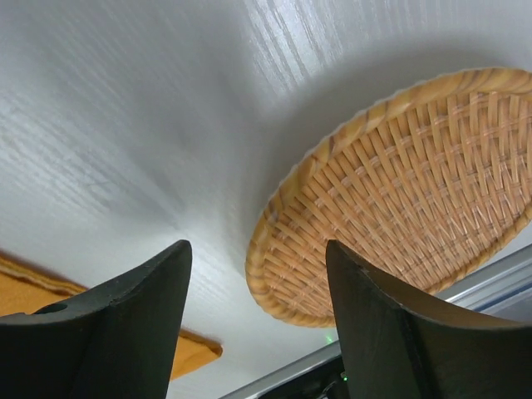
[request] So, is the round woven disc at (x=420, y=183) currently left of my fingers? Reply YES or NO.
[reply] NO.
[request] Should a helper move the orange cloth at (x=28, y=290) left or right, as seen here, to put it in line with the gripper?
[reply] Right.
[request] To bring the round woven disc at (x=420, y=183) over to the orange cloth at (x=28, y=290), does the robot need to move it down or up in the image?
[reply] Down.
